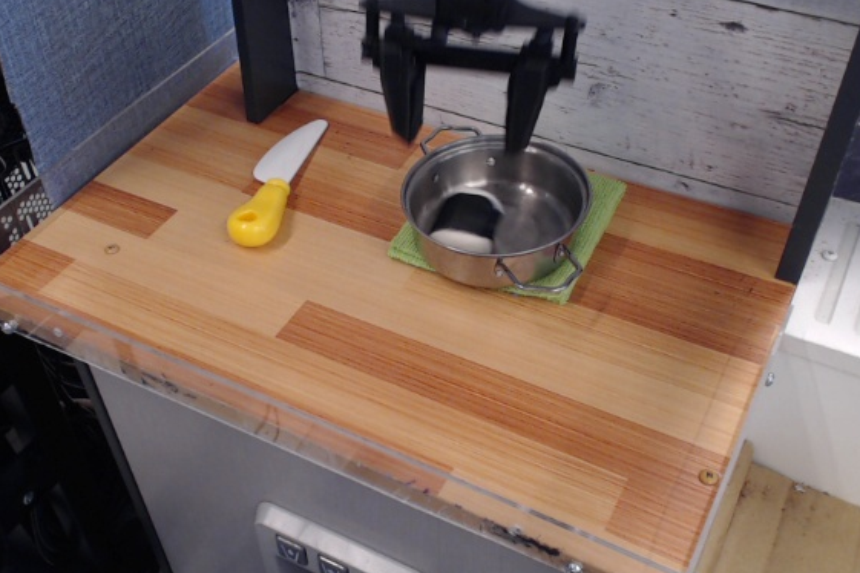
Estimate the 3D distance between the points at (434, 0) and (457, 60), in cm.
2.9
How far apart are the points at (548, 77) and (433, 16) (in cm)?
6.0
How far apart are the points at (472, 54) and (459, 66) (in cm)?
0.9
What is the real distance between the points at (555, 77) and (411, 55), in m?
0.07
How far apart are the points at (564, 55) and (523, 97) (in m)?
0.03
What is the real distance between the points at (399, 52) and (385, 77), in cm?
1.4
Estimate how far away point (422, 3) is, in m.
0.43
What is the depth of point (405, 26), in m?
0.43
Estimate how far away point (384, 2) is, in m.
0.43
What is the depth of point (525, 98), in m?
0.43
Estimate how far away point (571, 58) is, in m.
0.42
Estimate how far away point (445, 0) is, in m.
0.41
